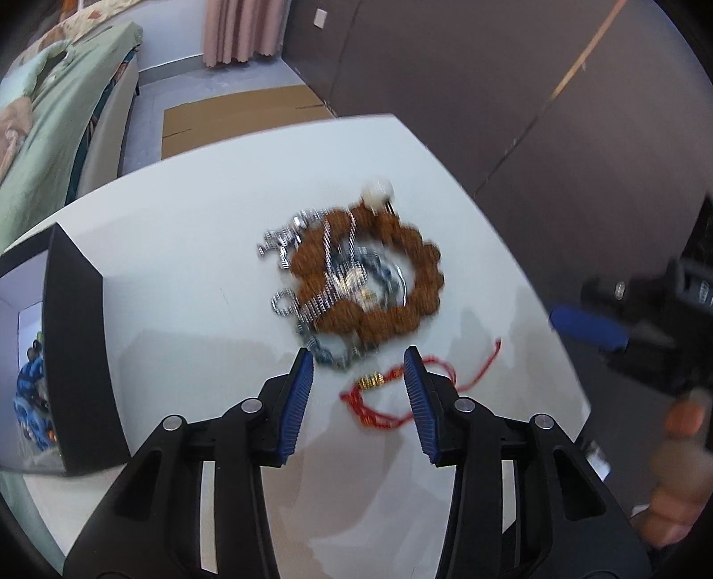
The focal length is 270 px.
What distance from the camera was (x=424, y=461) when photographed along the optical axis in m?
0.128

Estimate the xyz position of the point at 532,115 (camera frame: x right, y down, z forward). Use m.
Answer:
(0.344, -0.335, 0.378)

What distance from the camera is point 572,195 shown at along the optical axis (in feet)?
1.248

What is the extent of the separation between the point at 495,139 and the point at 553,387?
0.526 meters

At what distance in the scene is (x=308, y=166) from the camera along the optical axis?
19.2 centimetres

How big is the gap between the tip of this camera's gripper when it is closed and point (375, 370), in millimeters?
21

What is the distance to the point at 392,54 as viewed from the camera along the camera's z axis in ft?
1.905

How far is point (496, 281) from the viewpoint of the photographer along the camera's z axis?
7.49 inches

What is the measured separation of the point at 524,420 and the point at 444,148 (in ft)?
2.105

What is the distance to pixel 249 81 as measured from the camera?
968 mm

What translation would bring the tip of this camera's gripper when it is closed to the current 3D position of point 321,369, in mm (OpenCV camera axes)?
(-18, 9, 7)

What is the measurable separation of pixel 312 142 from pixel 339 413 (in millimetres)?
203

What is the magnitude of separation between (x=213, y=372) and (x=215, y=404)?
16 mm

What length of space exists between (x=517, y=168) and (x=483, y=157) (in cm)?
9.1

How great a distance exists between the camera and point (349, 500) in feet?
0.361

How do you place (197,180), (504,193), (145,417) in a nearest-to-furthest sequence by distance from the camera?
(145,417) < (197,180) < (504,193)

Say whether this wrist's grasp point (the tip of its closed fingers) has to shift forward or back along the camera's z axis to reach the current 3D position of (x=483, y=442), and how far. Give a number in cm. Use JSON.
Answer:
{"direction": "back", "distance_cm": 7.4}

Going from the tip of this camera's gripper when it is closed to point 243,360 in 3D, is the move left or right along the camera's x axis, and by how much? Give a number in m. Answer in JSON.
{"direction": "left", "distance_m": 0.058}

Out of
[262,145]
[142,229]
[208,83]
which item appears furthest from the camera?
[208,83]

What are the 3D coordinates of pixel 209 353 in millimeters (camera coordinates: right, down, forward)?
(-76, 35, 125)

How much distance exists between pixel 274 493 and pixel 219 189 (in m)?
0.189

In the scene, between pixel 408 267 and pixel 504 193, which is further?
pixel 504 193

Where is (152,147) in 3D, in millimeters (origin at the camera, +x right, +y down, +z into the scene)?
(-724, -491, 677)

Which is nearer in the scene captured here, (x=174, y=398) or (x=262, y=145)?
(x=174, y=398)

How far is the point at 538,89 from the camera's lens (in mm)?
336

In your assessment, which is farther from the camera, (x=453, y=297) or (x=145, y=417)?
(x=453, y=297)

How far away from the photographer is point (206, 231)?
151 millimetres
